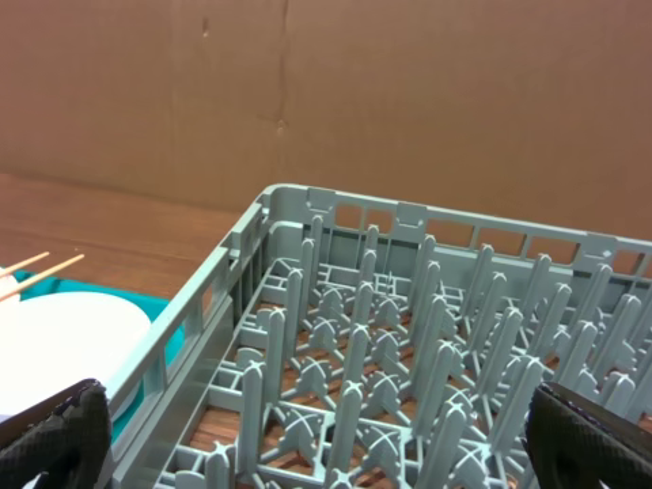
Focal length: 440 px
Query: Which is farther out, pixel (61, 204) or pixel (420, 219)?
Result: pixel (61, 204)
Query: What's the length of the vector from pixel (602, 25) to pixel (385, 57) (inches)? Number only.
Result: 9.3
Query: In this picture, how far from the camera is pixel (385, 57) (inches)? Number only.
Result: 20.8
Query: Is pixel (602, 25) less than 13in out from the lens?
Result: no
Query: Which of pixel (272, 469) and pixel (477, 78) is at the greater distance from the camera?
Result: pixel (477, 78)
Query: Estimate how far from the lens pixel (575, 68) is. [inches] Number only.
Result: 19.9
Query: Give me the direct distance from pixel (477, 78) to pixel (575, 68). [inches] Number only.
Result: 4.2
